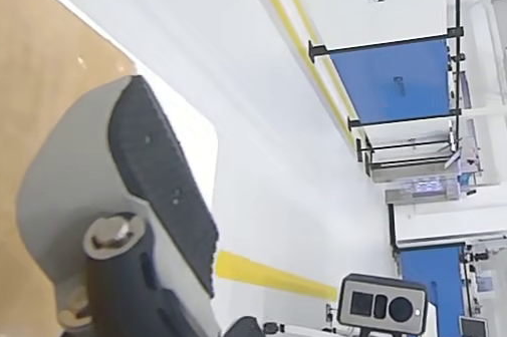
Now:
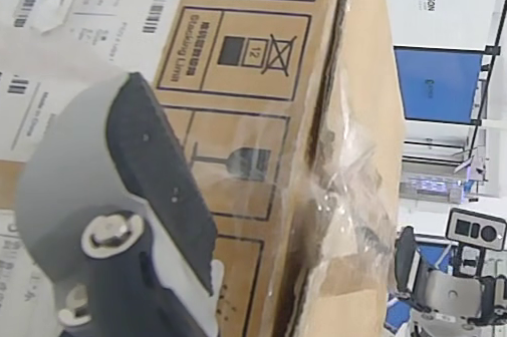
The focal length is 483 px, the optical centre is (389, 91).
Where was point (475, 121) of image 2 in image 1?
[454, 111]
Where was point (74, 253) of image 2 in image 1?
on the gripper
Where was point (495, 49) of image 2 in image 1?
[457, 31]
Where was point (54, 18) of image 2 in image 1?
out of view
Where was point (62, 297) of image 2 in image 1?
on the gripper
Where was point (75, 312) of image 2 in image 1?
on the gripper
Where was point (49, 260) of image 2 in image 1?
on the gripper
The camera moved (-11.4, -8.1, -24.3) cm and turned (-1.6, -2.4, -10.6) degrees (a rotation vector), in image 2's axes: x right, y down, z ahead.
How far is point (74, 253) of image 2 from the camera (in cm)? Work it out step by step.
Same point in image 1: it moves with the camera, so can't triangulate
Estimated depth ~ 7.7 cm
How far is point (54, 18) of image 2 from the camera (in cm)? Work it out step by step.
Same point in image 1: out of view, so can't triangulate
Estimated depth ~ 16.3 cm
